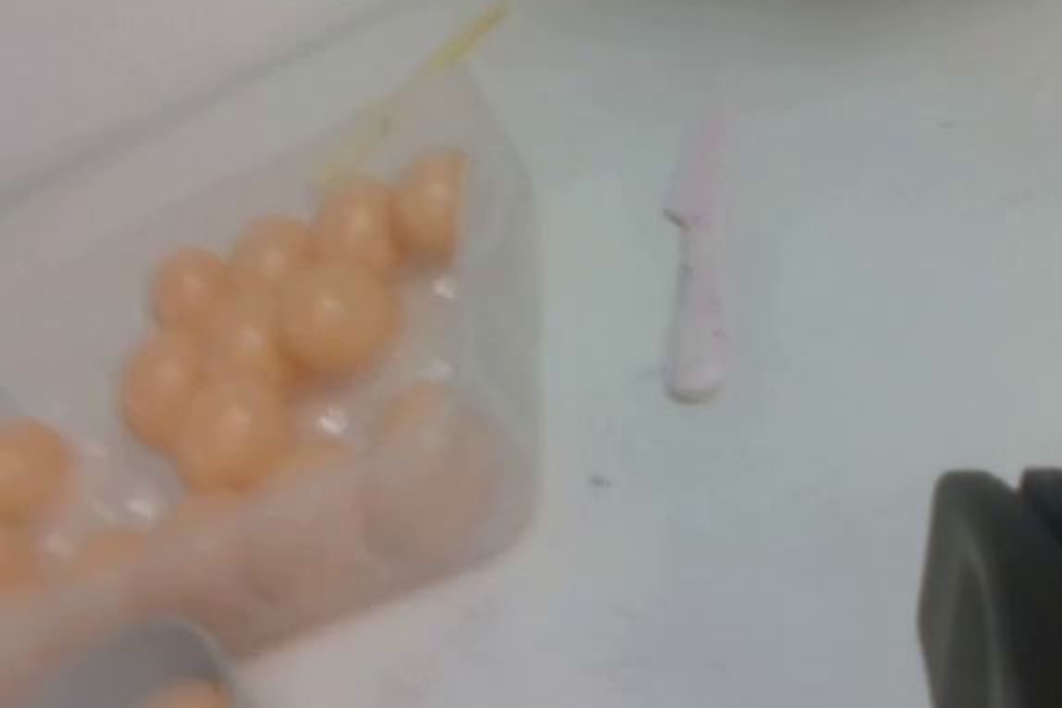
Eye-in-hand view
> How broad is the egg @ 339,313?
4.8cm.
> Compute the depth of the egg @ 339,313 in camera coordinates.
46.6cm.
